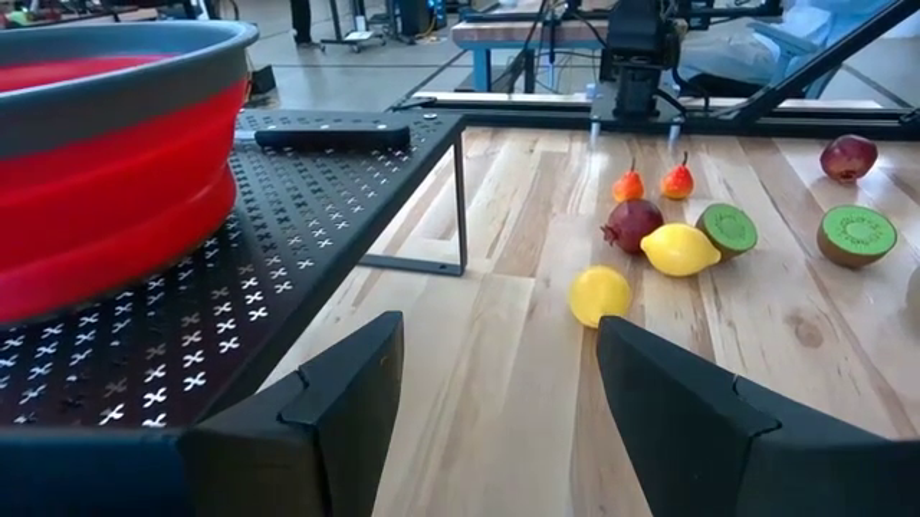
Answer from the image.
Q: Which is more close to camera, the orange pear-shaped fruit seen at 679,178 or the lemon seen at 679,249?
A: the lemon
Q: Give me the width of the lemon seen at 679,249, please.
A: around 46 mm
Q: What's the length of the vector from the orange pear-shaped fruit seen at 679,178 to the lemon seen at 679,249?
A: around 151 mm
